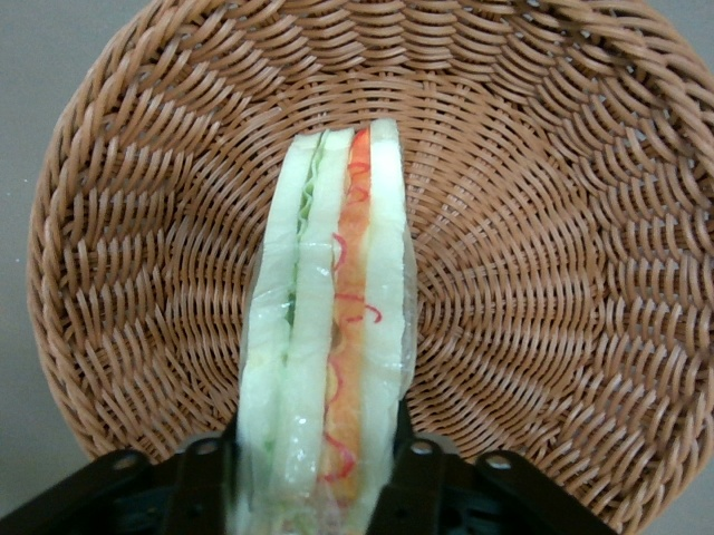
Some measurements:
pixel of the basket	<534, 280>
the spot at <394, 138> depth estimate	16.2 centimeters
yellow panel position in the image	no yellow panel in view
